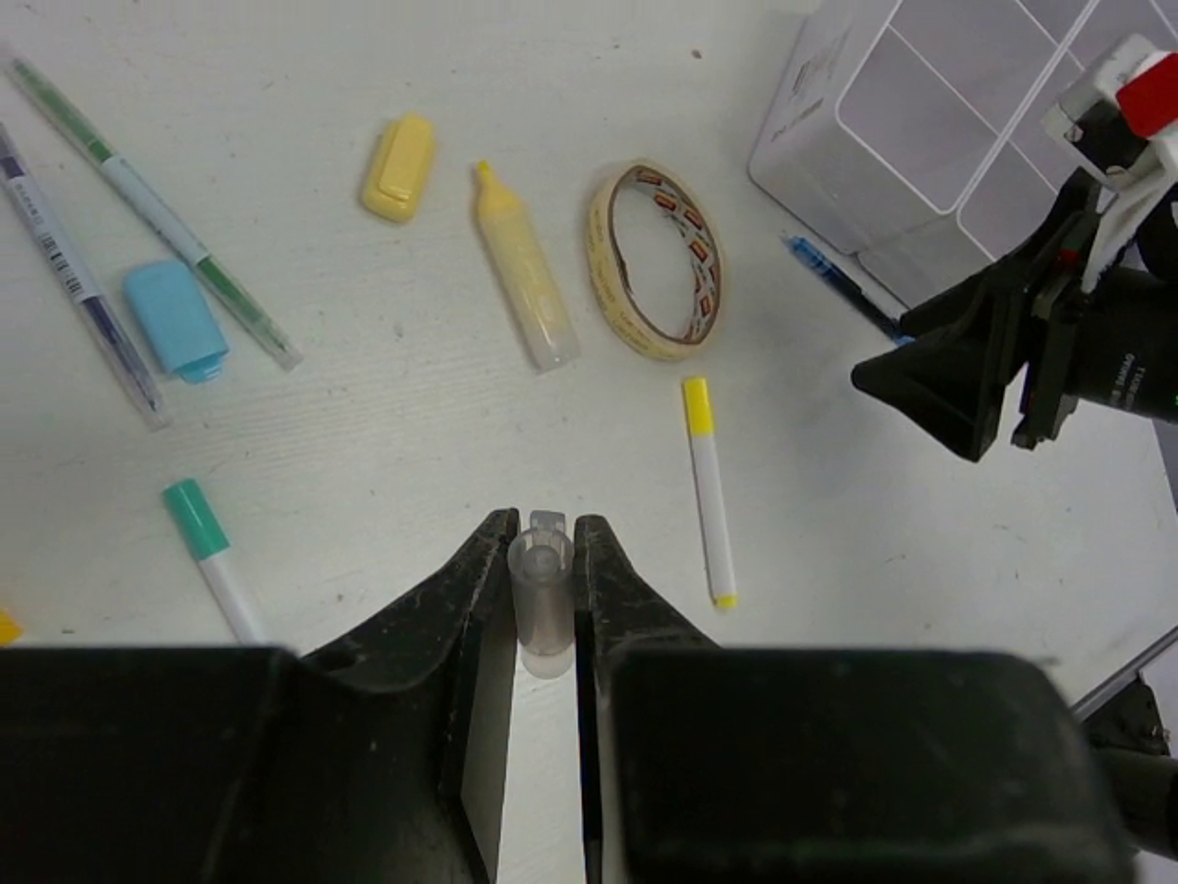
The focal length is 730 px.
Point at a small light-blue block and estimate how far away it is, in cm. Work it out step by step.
Location: (177, 323)
Opposite edges: (150, 266), (205, 380)
Apparent size = sqrt((205 - 150)**2 + (380 - 266)**2) = 127 px
Real size ~ 4.6 cm
Distance = focal length * real size / apparent size = 730 * 4.6 / 127 = 26.4 cm
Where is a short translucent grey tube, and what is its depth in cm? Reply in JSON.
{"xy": [542, 551], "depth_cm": 12.5}
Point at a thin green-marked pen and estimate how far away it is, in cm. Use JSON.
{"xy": [39, 91], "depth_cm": 26.8}
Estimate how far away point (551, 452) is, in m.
0.351
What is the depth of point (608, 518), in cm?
36.1
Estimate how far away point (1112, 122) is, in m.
0.243
